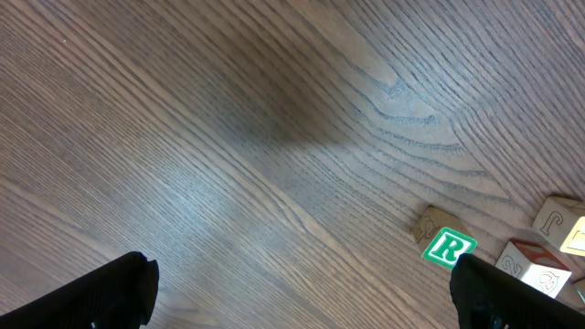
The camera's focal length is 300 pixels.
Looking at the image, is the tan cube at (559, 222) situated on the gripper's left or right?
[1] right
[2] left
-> 1
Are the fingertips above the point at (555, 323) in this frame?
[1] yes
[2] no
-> 1
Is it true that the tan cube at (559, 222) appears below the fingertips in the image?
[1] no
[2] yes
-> 1
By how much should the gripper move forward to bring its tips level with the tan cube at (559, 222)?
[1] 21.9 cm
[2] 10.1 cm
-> 2
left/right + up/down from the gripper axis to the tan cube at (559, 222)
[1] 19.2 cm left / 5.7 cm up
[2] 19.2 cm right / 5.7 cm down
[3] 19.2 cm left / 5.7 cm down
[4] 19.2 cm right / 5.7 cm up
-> 2
